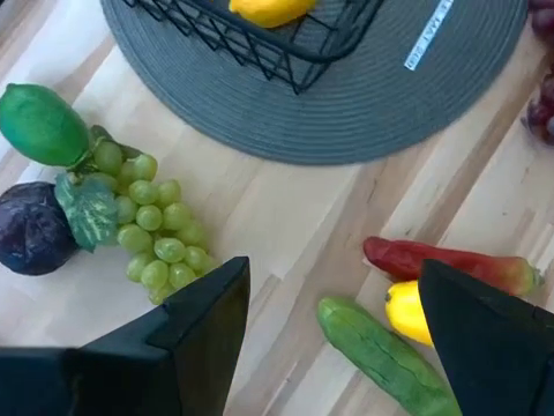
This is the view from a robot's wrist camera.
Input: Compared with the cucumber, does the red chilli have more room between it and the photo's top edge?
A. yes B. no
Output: B. no
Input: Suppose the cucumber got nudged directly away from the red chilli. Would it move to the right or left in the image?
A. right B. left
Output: B. left
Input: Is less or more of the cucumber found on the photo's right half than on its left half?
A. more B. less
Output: A. more
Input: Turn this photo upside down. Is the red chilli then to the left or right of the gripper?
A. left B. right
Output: A. left
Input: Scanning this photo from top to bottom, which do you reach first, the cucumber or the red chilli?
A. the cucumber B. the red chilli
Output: B. the red chilli
